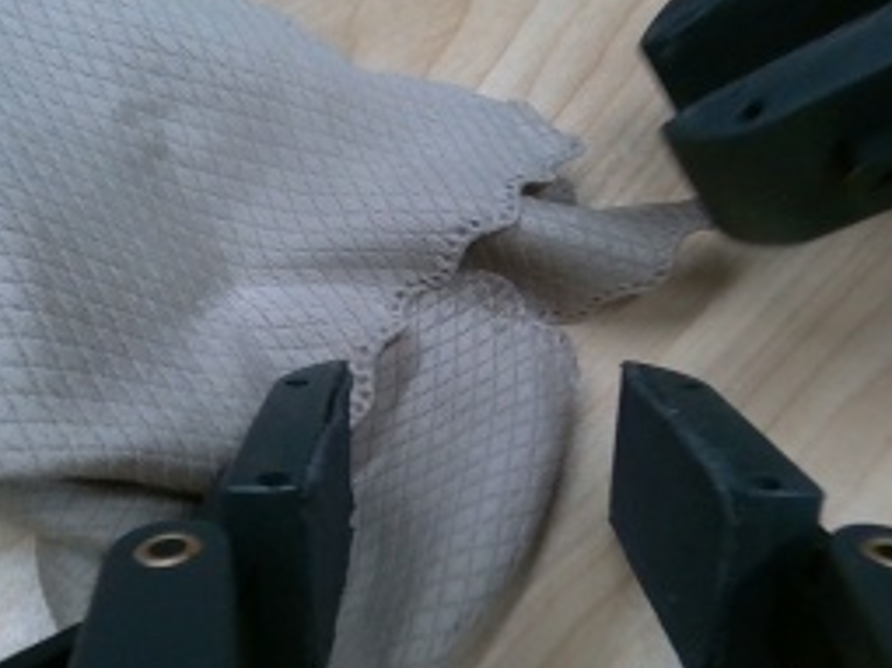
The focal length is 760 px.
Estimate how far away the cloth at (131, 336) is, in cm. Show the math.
Actual size: about 7.9 cm
Endpoints: (28, 526), (300, 28)
Size in the image = sqrt((300 - 28)^2 + (526 - 28)^2) = 567 px
Depth = focal length * actual size / size in the image = 760 * 7.9 / 567 = 10.6 cm
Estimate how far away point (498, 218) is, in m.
0.11
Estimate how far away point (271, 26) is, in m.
0.11
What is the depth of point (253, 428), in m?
0.08
